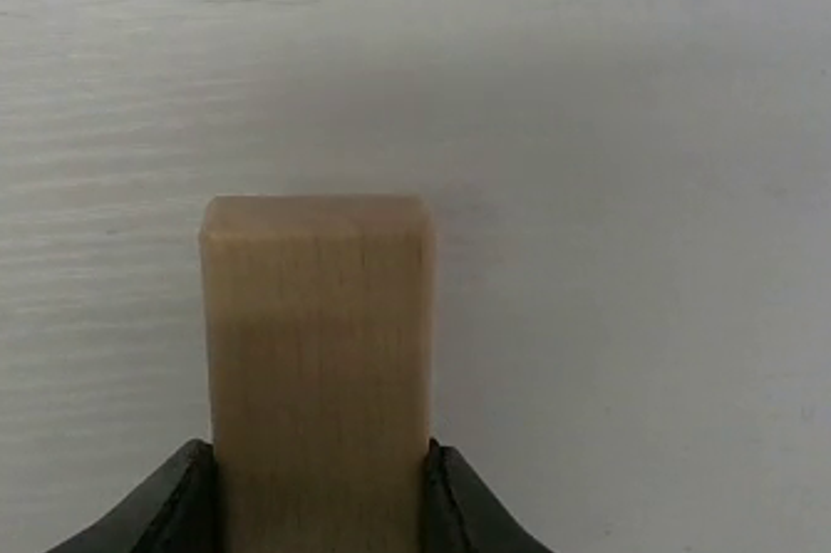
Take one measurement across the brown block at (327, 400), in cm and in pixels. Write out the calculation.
Real span ≈ 3.0 cm
Edges: (212, 400), (427, 400)
Span in the image = 427 − 212 = 215 px
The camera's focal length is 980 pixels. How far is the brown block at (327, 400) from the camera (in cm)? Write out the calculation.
Distance = focal length × real span ÷ span in the image = 980 × 3.0 ÷ 215 = 13.7 cm
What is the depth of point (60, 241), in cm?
16.9
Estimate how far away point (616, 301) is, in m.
0.18
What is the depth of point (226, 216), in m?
0.13
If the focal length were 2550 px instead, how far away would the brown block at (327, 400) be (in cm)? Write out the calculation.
Distance = focal length × real span ÷ span in the image = 2550 × 3.0 ÷ 215 = 35.6 cm
